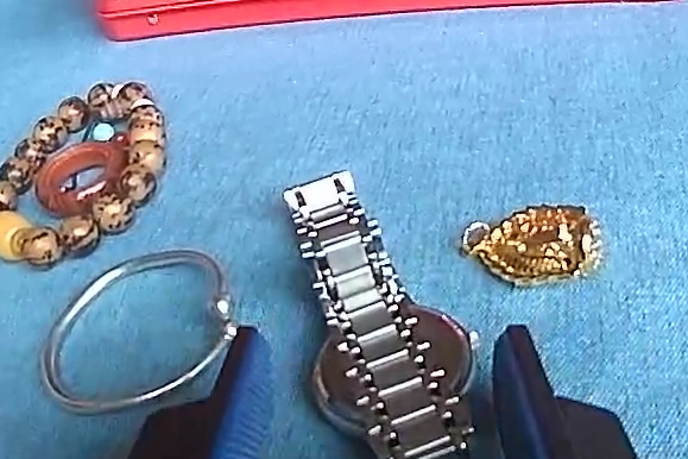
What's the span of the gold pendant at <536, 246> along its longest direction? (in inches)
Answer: about 1.1 inches
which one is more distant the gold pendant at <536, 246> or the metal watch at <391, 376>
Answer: the gold pendant
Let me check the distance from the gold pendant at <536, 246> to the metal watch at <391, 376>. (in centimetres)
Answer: about 4.3 centimetres
